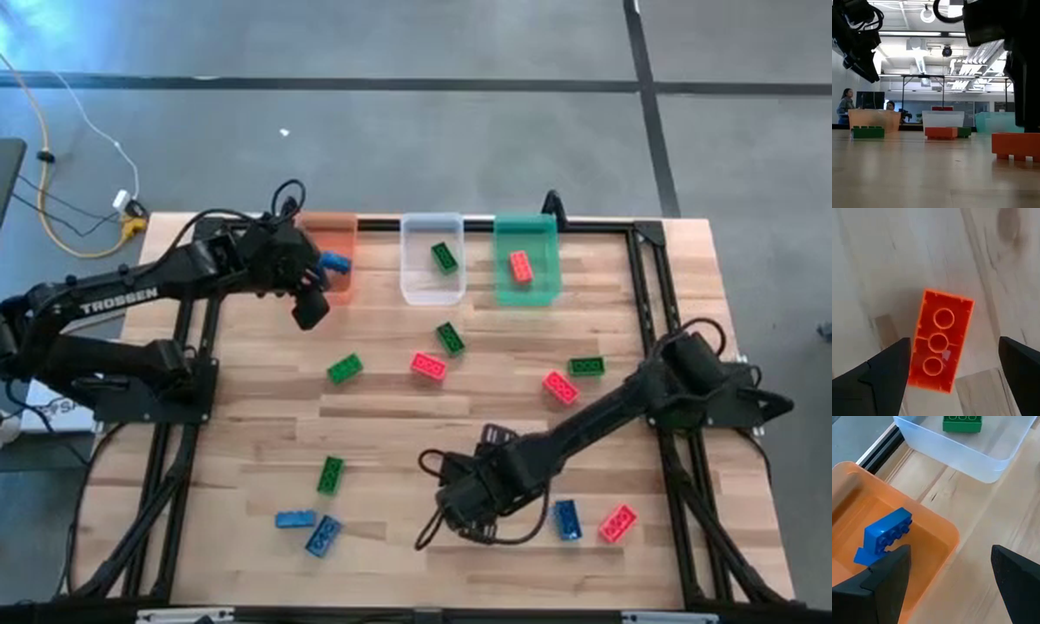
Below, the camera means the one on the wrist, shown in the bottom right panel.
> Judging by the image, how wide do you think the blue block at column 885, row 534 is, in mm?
about 31 mm
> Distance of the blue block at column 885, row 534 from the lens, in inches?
about 8 in
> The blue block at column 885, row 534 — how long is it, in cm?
about 7 cm
